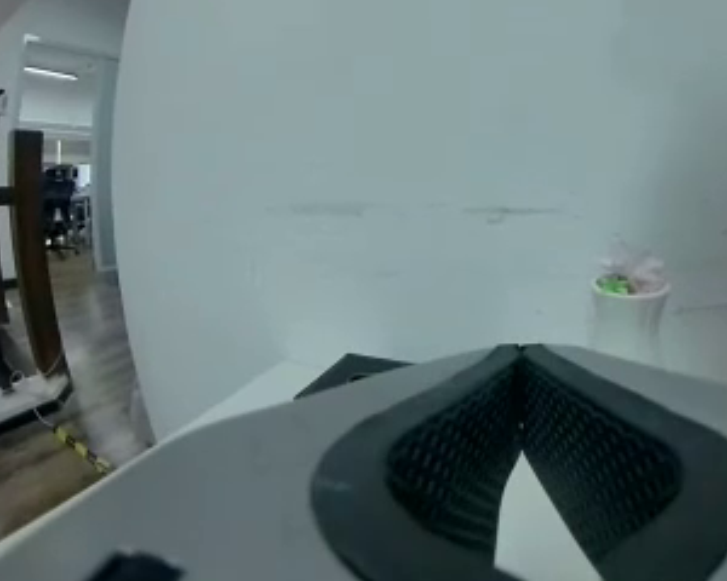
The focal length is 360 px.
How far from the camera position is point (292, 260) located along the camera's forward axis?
2.231 feet

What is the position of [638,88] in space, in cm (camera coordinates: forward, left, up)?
(33.1, -34.7, 25.3)

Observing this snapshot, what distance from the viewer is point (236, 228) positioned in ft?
2.394

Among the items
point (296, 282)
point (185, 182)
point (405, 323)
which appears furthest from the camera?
point (185, 182)

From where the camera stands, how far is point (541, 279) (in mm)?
479

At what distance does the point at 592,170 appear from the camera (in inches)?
15.65

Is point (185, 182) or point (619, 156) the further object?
point (185, 182)

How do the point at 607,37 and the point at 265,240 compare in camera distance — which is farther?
the point at 265,240

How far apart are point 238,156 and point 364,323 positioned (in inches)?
14.89

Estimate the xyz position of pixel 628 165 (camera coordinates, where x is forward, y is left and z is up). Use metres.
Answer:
(0.371, -0.339, 0.150)

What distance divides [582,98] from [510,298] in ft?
1.013

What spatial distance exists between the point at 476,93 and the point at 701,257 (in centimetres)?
40.5

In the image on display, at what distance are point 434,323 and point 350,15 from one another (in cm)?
51.3

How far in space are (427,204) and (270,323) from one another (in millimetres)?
393

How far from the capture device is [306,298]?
0.688 metres

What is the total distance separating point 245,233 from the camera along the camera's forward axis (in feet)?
2.361

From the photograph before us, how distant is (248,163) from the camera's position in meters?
0.676

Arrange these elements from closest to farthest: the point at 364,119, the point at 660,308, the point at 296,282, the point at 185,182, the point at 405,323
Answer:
1. the point at 660,308
2. the point at 364,119
3. the point at 405,323
4. the point at 296,282
5. the point at 185,182

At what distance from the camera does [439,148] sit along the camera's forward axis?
0.493 m

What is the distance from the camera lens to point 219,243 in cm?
76.5

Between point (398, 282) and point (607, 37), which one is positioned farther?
point (398, 282)

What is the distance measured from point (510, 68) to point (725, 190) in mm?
358

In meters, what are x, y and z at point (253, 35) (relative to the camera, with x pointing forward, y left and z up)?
(0.607, 0.241, 0.446)
